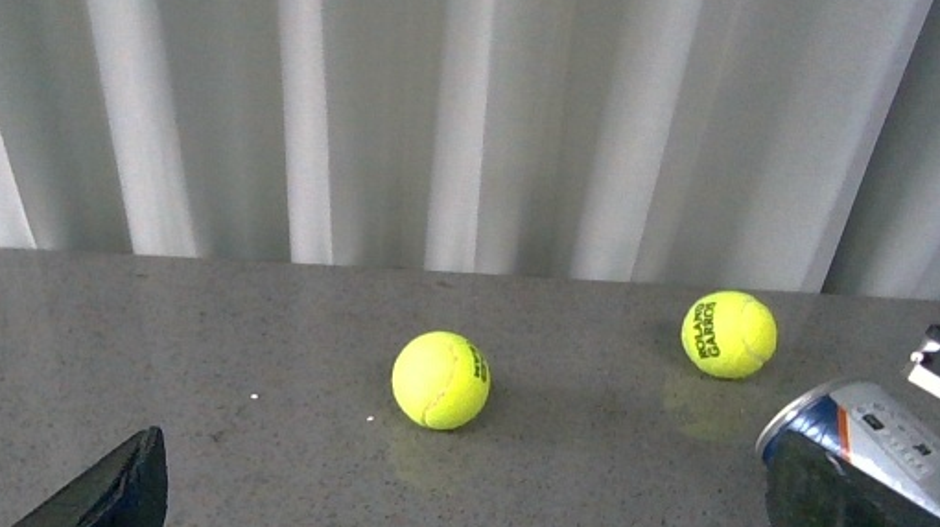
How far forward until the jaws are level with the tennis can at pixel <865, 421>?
22.6 cm.
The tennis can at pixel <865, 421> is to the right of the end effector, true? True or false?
true
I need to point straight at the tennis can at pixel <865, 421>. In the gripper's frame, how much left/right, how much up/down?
24.1 cm to the right, 17.7 cm down.
